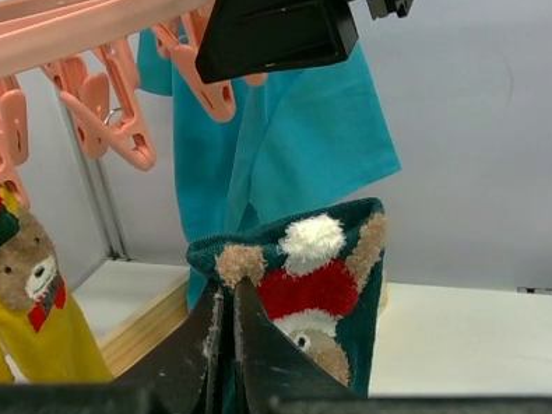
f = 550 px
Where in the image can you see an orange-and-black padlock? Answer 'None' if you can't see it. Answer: None
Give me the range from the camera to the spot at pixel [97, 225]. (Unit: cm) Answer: 91.3
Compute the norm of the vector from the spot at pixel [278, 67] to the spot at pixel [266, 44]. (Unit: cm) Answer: 1.1
